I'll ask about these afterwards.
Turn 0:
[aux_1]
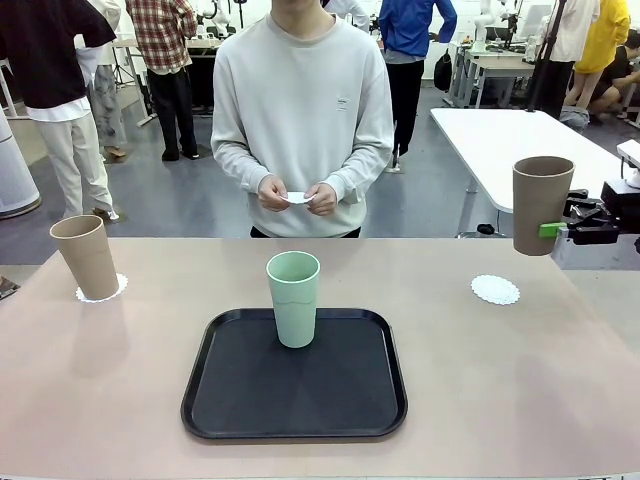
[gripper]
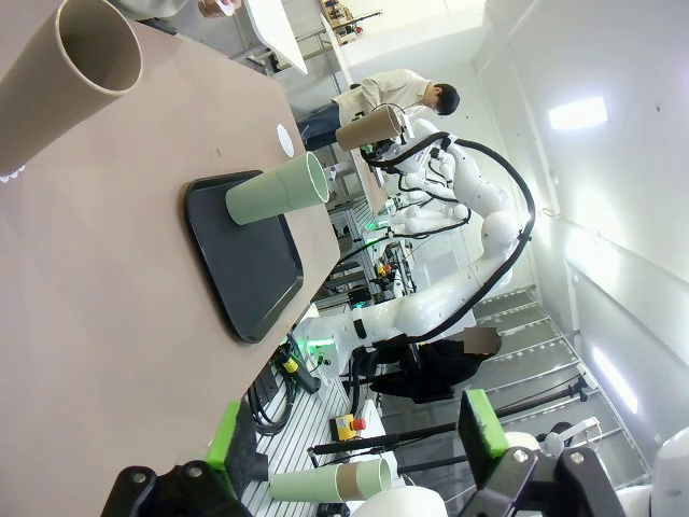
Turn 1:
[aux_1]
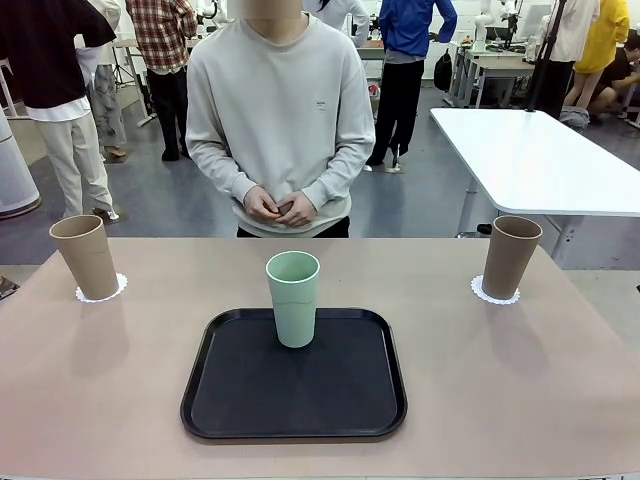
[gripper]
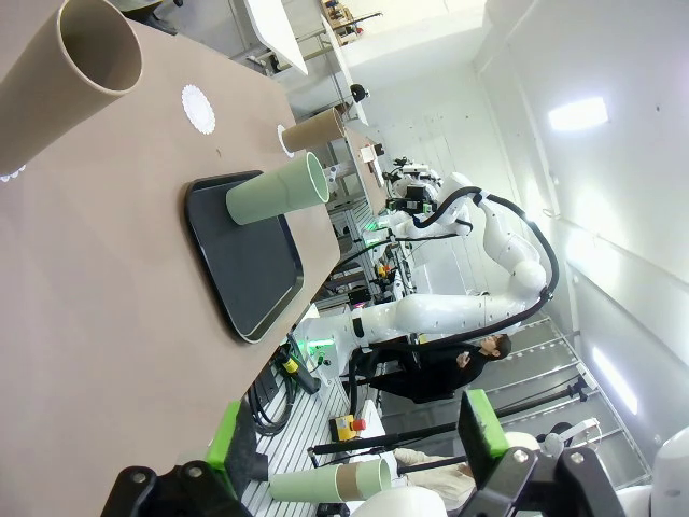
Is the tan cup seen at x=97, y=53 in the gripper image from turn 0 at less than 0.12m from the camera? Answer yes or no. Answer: No.
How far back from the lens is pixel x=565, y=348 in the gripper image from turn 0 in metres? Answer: Roughly 3.98m.
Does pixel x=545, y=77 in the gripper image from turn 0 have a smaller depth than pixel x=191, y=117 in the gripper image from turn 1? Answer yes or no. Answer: No.
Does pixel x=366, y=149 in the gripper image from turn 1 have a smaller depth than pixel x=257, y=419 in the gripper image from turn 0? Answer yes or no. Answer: No.
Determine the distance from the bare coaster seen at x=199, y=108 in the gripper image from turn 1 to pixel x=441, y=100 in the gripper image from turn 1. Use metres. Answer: Roughly 4.84m.
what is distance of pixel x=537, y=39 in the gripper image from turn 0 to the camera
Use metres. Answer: Roughly 2.64m.
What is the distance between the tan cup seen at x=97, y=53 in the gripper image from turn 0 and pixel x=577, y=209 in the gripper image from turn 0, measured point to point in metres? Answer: Roughly 3.82m.
